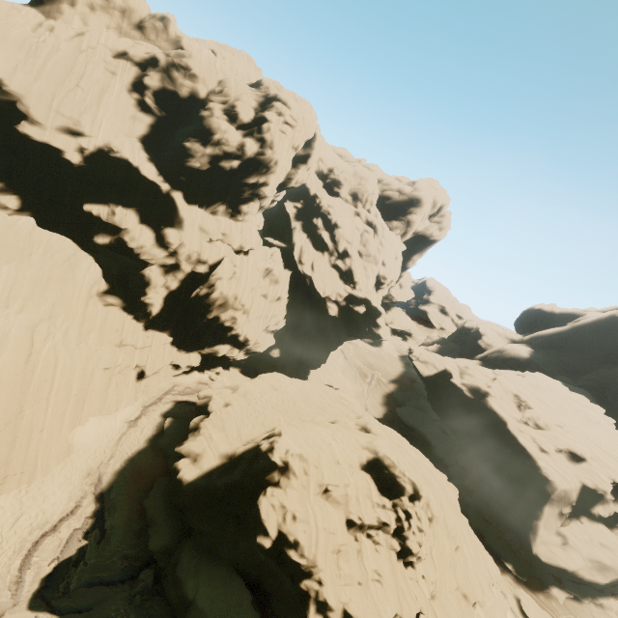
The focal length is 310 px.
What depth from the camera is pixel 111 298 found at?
33.4 m

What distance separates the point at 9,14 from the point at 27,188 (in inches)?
700

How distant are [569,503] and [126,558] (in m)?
46.2

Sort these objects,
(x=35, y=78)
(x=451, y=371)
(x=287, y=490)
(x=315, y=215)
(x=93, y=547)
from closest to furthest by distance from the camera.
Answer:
(x=287, y=490), (x=93, y=547), (x=35, y=78), (x=451, y=371), (x=315, y=215)

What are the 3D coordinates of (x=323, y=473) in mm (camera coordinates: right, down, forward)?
(924, 10165, 19078)

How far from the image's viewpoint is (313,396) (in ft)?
112

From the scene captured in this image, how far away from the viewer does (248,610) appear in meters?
18.4

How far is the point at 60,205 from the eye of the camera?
33625 millimetres

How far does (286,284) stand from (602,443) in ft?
162

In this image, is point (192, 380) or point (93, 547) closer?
point (93, 547)

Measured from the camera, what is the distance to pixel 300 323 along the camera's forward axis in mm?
53406

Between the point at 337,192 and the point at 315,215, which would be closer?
the point at 315,215

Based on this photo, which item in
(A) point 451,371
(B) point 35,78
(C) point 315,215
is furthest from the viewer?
(C) point 315,215

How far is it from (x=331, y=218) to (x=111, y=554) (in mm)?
54089

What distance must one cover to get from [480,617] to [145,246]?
46.1 meters

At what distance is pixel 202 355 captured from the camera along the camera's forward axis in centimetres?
4131

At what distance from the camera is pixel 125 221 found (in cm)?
3400

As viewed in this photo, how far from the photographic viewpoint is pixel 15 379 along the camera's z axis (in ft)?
63.0

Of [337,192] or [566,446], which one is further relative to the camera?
[337,192]

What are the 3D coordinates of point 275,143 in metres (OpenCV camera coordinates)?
(-4.05, -20.11, 37.53)

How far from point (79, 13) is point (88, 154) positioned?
18044 mm

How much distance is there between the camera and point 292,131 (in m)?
39.4

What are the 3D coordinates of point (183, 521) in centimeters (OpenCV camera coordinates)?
(-890, 1515, 2198)
